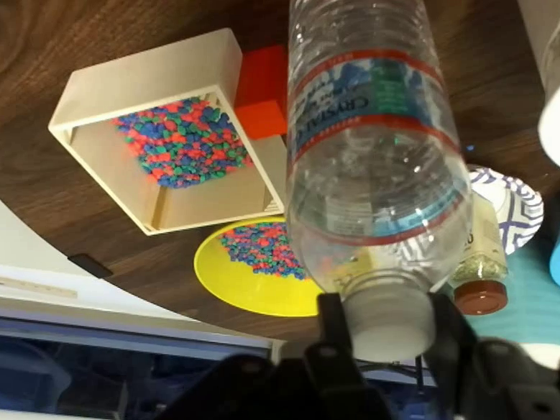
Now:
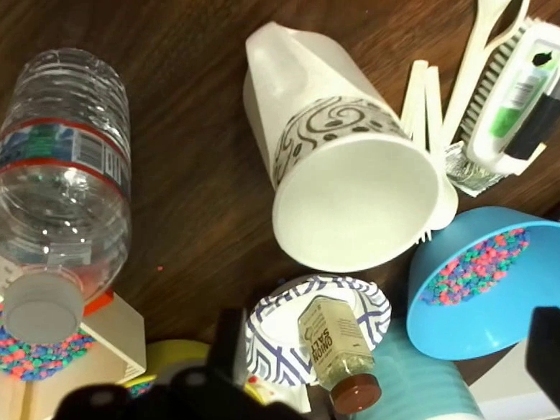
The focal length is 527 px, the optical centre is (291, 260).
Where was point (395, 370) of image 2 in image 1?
[512, 287]
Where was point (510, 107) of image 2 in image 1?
out of view
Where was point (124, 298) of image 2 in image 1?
hidden
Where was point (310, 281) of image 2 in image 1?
[477, 172]
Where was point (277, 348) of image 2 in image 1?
hidden
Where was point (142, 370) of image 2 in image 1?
[282, 209]
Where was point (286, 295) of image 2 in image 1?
hidden
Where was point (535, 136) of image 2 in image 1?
out of view
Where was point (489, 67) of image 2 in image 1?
out of view
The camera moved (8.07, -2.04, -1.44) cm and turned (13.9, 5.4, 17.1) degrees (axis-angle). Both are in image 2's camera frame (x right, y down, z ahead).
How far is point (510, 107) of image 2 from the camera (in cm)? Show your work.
Same point in image 1: out of view, so can't triangulate
Depth ≈ 39.5 cm
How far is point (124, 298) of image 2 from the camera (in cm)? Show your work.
Same point in image 1: hidden, so can't triangulate
Depth ≈ 47.2 cm
